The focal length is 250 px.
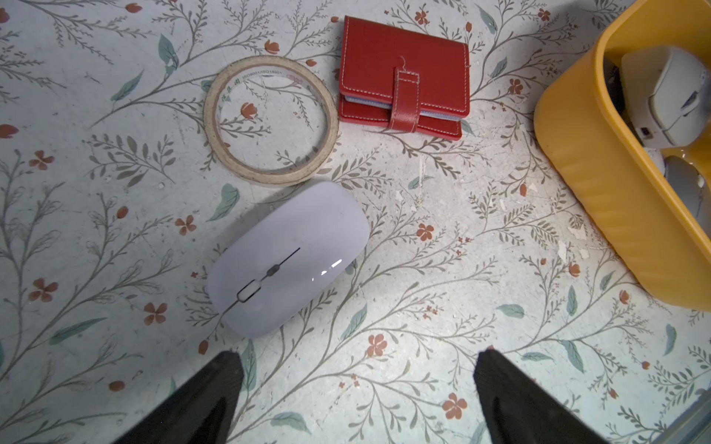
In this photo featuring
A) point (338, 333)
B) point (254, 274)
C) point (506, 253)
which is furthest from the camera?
point (506, 253)

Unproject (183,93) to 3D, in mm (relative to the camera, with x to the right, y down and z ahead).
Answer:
(-122, -85, 177)

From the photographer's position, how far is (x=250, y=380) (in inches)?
6.37

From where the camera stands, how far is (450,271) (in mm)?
197

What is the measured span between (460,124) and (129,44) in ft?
0.826

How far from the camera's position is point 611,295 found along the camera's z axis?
223 millimetres

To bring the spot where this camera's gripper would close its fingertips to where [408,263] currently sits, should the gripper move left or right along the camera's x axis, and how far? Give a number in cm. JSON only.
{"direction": "right", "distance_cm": 4.1}

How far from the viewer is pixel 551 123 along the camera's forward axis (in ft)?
0.670

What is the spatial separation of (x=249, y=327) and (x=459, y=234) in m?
0.165

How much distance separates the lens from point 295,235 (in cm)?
15.6

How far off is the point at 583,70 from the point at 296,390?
289mm

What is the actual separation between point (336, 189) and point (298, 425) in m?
0.149

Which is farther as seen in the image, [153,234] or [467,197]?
[467,197]

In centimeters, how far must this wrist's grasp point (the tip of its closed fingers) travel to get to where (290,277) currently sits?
7.2

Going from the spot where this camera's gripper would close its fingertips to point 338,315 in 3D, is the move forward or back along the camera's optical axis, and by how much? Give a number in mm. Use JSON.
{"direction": "forward", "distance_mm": 82}

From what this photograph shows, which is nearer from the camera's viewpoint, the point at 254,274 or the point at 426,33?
the point at 254,274

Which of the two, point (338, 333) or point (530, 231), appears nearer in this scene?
point (338, 333)

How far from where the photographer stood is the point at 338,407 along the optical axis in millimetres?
169

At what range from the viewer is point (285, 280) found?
0.499 ft

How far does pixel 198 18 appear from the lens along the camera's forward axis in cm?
18.6

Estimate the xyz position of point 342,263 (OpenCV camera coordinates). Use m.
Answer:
(-0.008, 0.026, 0.163)

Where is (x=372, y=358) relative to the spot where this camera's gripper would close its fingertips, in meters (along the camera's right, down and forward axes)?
(0.012, 0.041, 0.082)

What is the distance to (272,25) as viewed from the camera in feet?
0.644

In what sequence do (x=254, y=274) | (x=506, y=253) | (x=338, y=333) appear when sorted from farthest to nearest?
1. (x=506, y=253)
2. (x=338, y=333)
3. (x=254, y=274)

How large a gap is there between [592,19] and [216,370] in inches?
16.83

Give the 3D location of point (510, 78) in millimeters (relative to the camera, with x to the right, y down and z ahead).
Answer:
(145, -125, 234)

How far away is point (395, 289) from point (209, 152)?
163 millimetres
